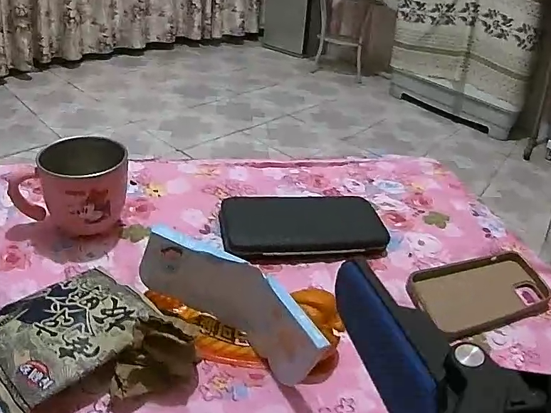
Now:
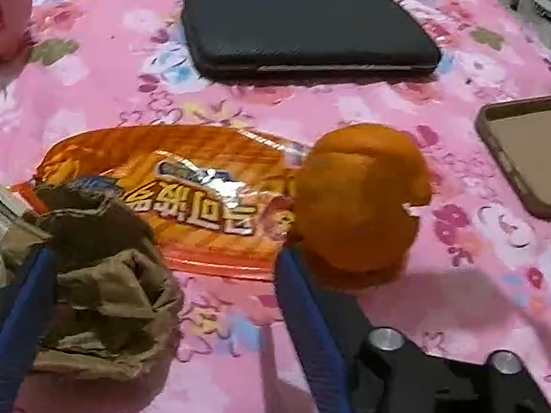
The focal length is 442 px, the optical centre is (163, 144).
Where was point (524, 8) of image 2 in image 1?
[536, 156]
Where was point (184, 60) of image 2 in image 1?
[218, 246]
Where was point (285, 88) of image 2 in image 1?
[278, 265]
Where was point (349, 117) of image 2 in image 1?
[317, 283]
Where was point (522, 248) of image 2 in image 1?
hidden
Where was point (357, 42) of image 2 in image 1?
[329, 235]
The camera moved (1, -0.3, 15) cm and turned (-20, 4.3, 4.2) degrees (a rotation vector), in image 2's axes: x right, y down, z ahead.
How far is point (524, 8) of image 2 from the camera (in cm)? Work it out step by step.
Same point in image 1: (536, 156)
Lens distortion: too large to triangulate
Depth ≈ 141.8 cm
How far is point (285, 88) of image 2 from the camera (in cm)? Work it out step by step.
Same point in image 1: (278, 265)
Lens distortion: too large to triangulate
Depth ≈ 21.5 cm
